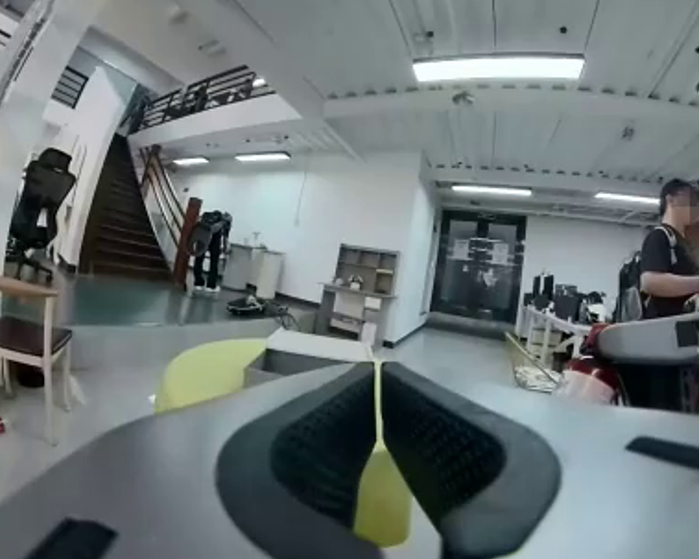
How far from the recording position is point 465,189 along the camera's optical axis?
382.0 centimetres

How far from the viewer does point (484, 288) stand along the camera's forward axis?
5.002 m

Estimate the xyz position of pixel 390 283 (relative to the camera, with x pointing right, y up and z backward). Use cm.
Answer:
(54.3, -5.6, -373.0)

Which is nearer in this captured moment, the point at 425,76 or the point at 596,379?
the point at 596,379

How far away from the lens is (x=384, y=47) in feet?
6.074

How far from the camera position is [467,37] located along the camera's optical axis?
5.027ft

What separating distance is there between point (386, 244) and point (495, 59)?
107.08 inches

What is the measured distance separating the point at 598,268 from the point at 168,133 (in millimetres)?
8610

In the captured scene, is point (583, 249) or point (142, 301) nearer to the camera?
point (142, 301)

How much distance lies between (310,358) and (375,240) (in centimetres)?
337.2

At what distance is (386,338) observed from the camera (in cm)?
376.4

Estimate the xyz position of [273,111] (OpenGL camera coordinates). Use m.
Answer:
(-1.042, 2.170, -3.192)

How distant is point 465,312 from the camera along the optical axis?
5135 millimetres

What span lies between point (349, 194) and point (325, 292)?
5.001ft

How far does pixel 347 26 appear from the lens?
1.685 meters

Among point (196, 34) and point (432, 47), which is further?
point (196, 34)

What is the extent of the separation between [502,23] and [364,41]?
1.147 meters

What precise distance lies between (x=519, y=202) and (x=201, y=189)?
6.562m

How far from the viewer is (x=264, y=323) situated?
2967 mm

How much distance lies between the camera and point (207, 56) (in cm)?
599.5

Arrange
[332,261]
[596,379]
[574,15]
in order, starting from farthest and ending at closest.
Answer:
[332,261], [574,15], [596,379]

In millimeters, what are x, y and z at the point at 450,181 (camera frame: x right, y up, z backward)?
(1803, 1711, -4508)

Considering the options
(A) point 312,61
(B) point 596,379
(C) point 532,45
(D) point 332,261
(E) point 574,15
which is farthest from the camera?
(D) point 332,261
